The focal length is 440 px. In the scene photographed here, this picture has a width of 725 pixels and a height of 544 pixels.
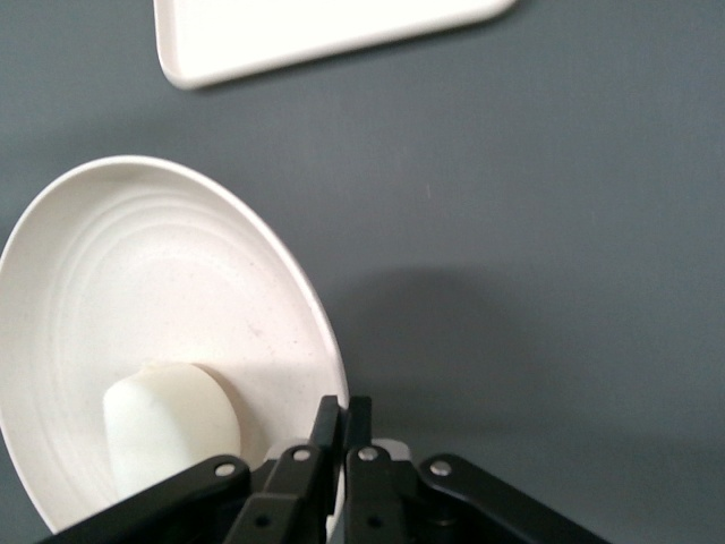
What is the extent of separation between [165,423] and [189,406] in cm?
1.0

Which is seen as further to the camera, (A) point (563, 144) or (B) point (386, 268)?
(B) point (386, 268)

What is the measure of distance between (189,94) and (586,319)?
35.9 cm

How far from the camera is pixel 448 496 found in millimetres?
101

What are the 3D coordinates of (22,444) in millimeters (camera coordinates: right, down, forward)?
(-163, 81, 207)

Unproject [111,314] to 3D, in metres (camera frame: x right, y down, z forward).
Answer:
(-0.121, 0.019, 0.207)

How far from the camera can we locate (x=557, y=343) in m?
0.289

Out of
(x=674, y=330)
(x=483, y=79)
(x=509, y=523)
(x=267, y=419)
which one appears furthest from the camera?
(x=483, y=79)

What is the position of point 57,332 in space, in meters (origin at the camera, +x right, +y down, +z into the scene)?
(-0.150, 0.029, 0.211)

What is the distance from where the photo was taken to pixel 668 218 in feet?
0.863

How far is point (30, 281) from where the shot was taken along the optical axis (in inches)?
7.89

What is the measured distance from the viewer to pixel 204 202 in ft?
0.576

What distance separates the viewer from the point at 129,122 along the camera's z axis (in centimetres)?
39.8

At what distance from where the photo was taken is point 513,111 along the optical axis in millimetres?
288

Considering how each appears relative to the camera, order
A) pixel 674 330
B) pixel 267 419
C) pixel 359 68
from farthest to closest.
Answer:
pixel 359 68 → pixel 674 330 → pixel 267 419

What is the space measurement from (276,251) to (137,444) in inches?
3.73

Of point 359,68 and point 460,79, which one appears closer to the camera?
point 460,79

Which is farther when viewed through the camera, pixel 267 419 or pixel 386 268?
pixel 386 268

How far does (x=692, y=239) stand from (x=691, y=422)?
11.1 cm

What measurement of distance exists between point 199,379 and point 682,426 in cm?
28.3

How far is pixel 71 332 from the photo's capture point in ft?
0.694

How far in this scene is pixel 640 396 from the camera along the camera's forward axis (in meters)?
0.274

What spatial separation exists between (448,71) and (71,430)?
308 mm
